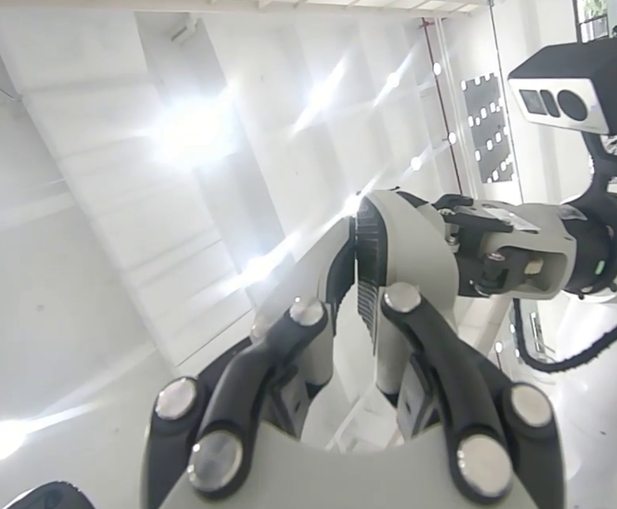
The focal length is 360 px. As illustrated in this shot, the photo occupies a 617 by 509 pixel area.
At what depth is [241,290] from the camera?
5.484m

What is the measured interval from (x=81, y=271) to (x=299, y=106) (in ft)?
11.700

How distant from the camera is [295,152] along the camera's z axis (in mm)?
5338

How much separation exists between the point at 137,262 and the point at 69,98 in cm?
192.0

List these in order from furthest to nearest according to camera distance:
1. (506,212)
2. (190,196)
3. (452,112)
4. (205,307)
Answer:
(452,112), (205,307), (190,196), (506,212)

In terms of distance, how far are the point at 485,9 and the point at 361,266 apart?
805.1 centimetres

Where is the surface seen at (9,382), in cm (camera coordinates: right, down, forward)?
(-268.7, 111.8, 379.1)

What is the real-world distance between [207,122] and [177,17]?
54.61 inches

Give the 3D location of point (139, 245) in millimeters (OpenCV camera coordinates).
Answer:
(-1967, -157, 4493)

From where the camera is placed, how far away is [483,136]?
21.409ft

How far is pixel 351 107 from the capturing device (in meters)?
5.771

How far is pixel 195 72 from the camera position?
15.320ft

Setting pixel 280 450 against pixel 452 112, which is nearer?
pixel 280 450

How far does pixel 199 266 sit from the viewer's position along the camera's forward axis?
499.5 cm

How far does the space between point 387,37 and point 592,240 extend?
7377 millimetres

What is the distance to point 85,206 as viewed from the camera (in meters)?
4.145

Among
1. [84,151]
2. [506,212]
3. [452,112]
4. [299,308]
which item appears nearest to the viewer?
[299,308]

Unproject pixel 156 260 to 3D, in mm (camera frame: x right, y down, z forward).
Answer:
(-1819, 33, 4638)

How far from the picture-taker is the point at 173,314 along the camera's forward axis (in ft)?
16.084

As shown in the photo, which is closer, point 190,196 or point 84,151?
point 84,151

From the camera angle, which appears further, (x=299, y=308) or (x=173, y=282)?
(x=173, y=282)

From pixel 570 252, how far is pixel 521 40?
24.421 feet

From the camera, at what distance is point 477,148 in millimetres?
6705
